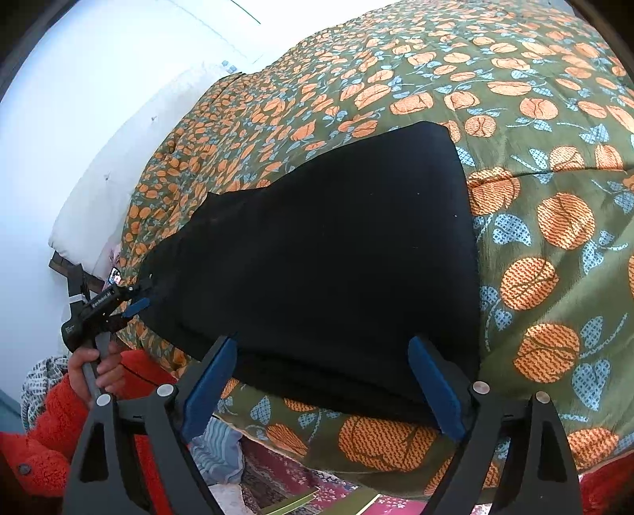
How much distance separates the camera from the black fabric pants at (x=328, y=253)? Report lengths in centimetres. 14.8 centimetres
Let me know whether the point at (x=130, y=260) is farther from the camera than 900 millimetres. no
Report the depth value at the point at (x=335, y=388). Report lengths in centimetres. 11.3 centimetres
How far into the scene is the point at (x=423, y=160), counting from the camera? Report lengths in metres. 0.128 metres
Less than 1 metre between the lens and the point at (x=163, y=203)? yes
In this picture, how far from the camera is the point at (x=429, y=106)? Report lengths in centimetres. 16.8 centimetres
